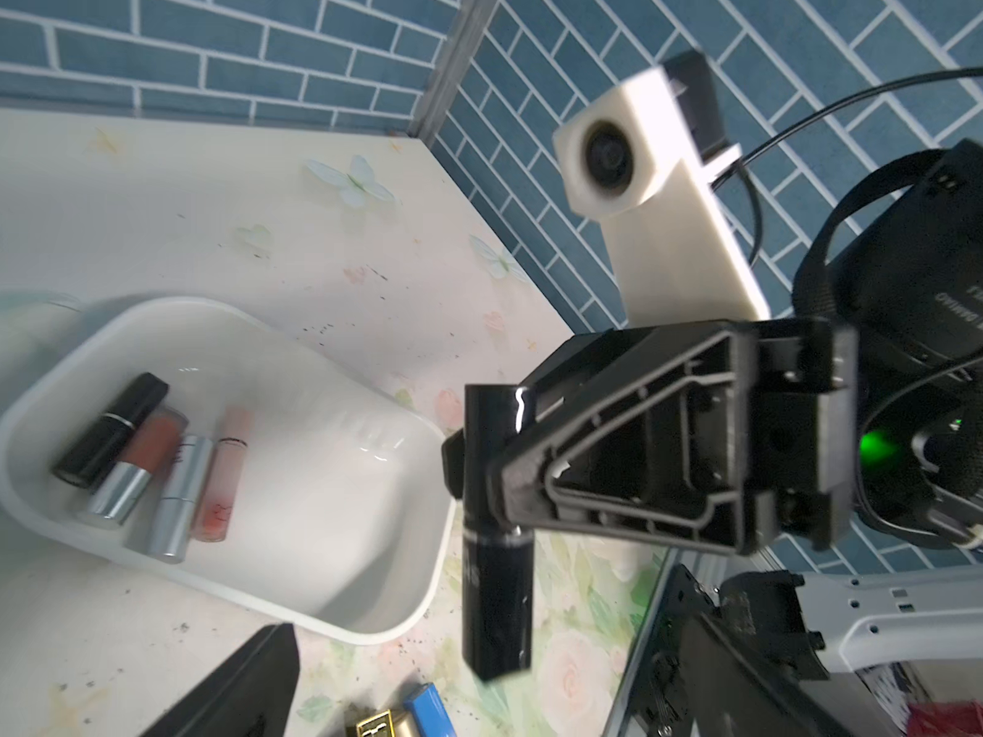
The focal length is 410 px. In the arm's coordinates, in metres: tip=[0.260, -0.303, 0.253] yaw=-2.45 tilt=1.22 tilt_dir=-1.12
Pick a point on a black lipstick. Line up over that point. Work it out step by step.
Black lipstick: pixel (497, 605)
Going straight down, the gripper lands at: (271, 703)
Offset right in the image ~ 0.009 m
Offset up in the image ~ 0.007 m
Image right, in the arm's axes = (cos(yaw), sin(yaw)) = (cos(-2.45), sin(-2.45)) = (-0.770, -0.638)
Image up, in the arm's axes = (-sin(yaw), cos(yaw)) = (0.638, -0.770)
Move = offset right * image right + offset up * image up = 0.009 * (-0.770, -0.638) + 0.007 * (0.638, -0.770) = (-0.002, -0.011) m
Goal = tip + move = (0.260, -0.303) + (-0.002, -0.011) = (0.258, -0.314) m
Length of the move = sqrt((-0.002)**2 + (-0.011)**2) = 0.011 m
Already lined up (within 0.02 m)? 0.011 < 0.02, so yes
